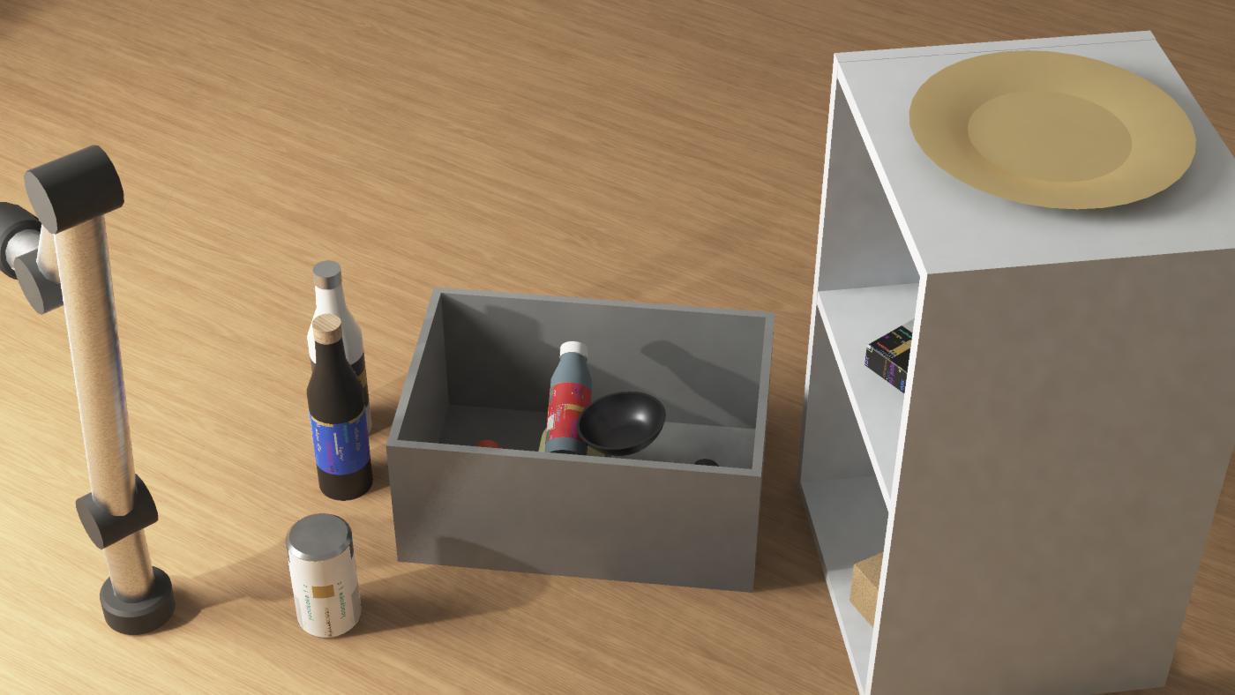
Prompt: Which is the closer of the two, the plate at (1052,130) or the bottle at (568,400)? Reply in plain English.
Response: Depth-wise, of the plate at (1052,130) and the bottle at (568,400), the nearer is the plate.

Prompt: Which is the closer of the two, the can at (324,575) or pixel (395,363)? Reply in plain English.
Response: Depth-wise, of the can at (324,575) and pixel (395,363), the nearer is the can at (324,575).

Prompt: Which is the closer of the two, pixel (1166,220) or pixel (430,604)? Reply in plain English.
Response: Depth-wise, of pixel (1166,220) and pixel (430,604), the nearer is pixel (1166,220).

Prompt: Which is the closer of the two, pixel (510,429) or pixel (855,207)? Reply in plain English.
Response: Depth-wise, of pixel (510,429) and pixel (855,207), the nearer is pixel (855,207).

